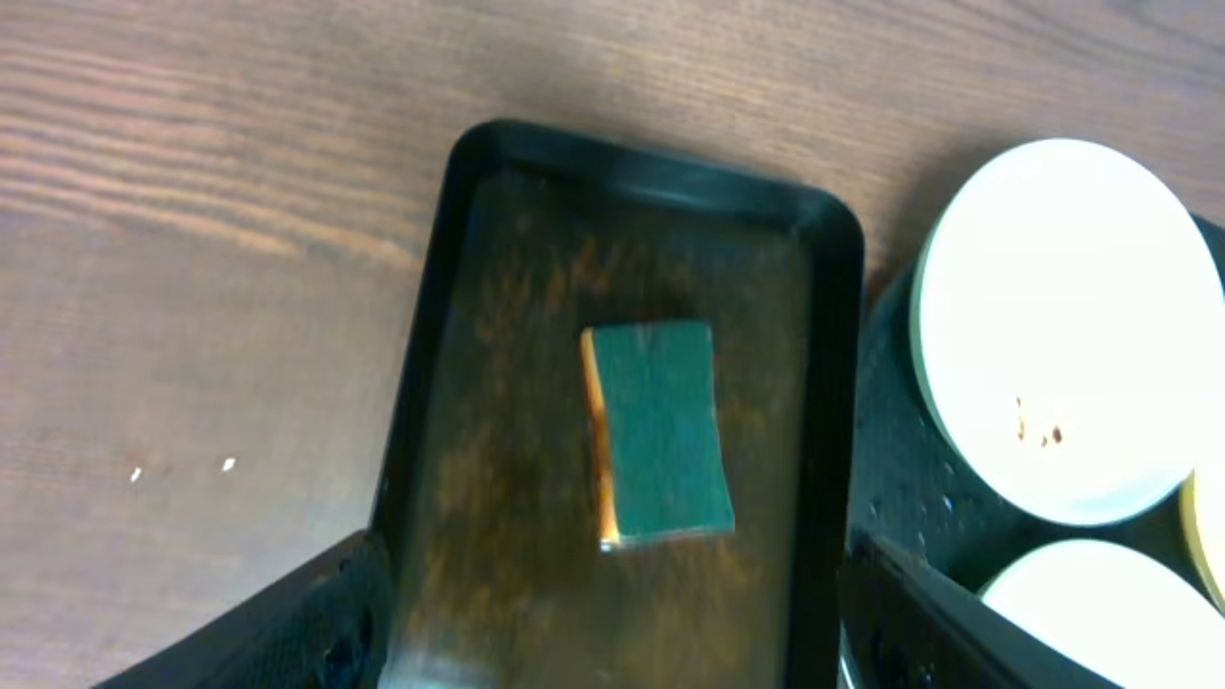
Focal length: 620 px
### How much jaw opening does the green sponge require?
5.1 centimetres

### Work out how far the rectangular black tray is from the camera's viewpoint.
29.8 centimetres

### What does the green sponge measure lengthwise?
8.7 centimetres

